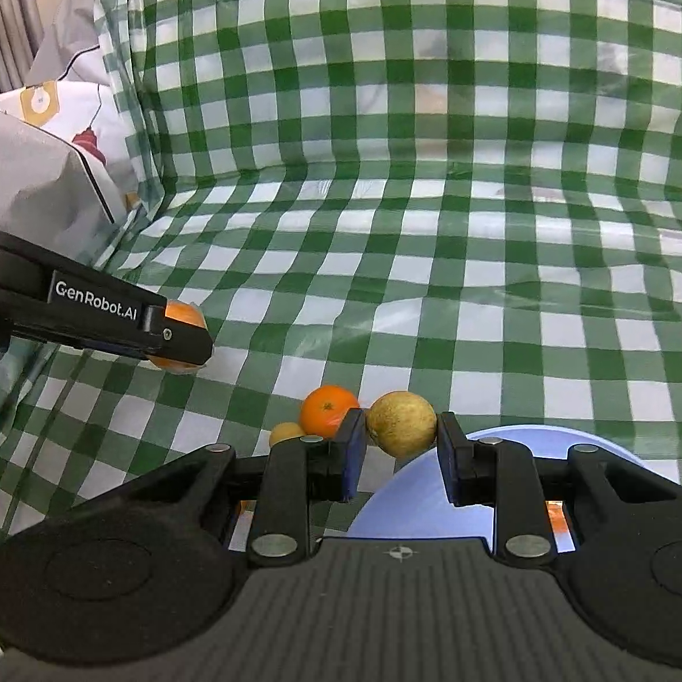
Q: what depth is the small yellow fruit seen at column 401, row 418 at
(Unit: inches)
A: It's about 5.3 inches away.
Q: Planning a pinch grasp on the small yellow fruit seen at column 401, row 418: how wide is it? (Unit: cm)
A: The small yellow fruit seen at column 401, row 418: about 2.2 centimeters.
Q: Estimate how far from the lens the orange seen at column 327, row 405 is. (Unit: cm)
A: Close to 24.9 centimeters.
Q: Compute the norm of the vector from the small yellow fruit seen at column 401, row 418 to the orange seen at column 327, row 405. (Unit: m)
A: Around 0.124 meters.
